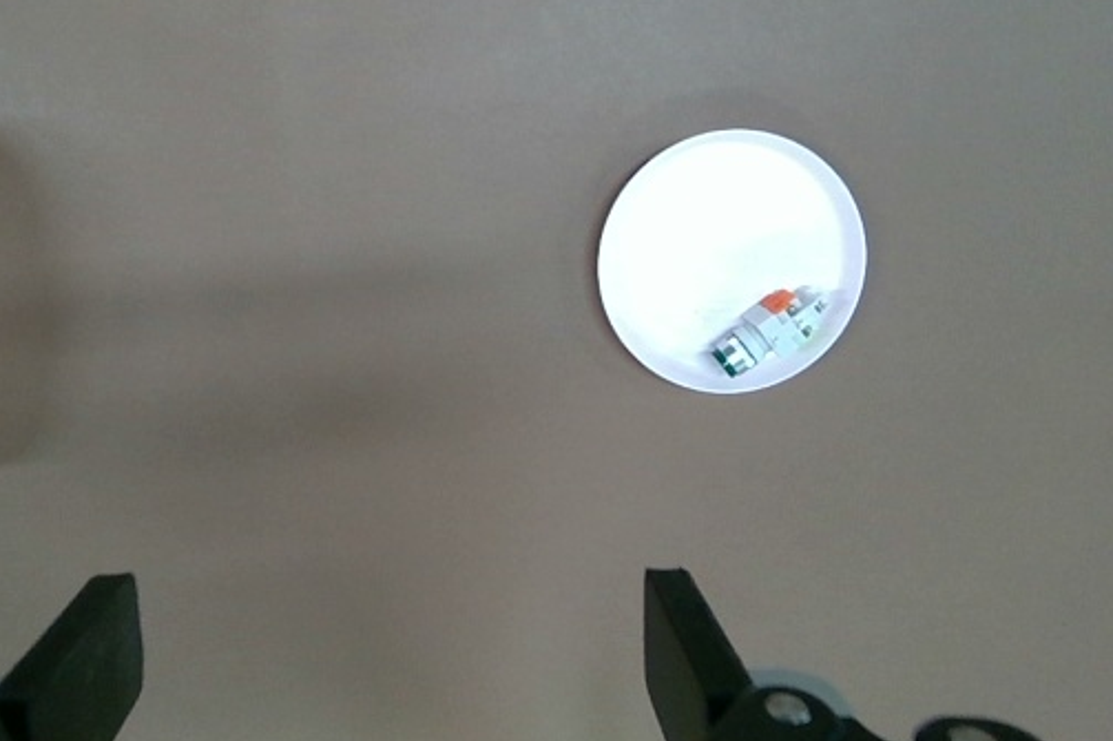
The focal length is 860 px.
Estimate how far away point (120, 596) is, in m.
0.141
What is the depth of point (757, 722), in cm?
10.2
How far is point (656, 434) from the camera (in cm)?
63.0
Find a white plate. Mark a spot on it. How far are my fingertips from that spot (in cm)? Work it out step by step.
Where the fingertips would meet: pixel (391, 587), depth ~ 16.4 cm
White plate: pixel (731, 217), depth ~ 59.7 cm
Forward = object depth - fingertip depth = 59.7 - 16.4 = 43.3 cm
Right of the fingertips ~ 20.9 cm
Down from the fingertips ~ -10.0 cm
Total distance = sqrt(forward**2 + right**2 + down**2) = sqrt(43.3**2 + 20.9**2 + (-10.0)**2) = 49.1 cm
